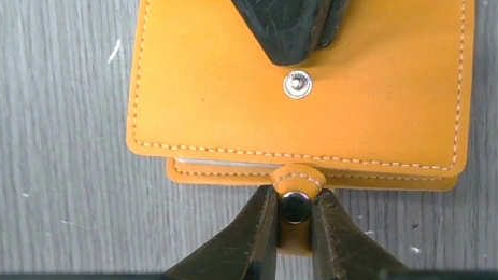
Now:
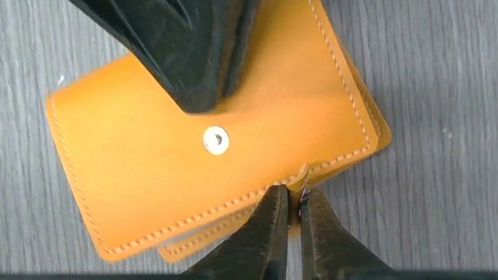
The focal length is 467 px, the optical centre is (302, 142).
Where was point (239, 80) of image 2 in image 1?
moved
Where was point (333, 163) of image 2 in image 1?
moved
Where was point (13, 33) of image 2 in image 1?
out of view
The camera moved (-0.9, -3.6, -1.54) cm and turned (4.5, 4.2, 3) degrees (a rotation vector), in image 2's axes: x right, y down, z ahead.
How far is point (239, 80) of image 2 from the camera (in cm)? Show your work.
In image 1: it moved, so can't triangulate
Depth ≈ 15.8 cm
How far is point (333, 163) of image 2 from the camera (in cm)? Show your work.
In image 1: it moved, so can't triangulate
Depth ≈ 15.7 cm
